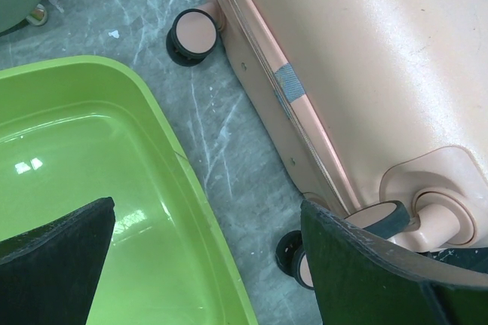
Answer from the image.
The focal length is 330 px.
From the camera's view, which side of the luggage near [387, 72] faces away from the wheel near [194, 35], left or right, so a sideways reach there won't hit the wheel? right
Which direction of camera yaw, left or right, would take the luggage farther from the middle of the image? left
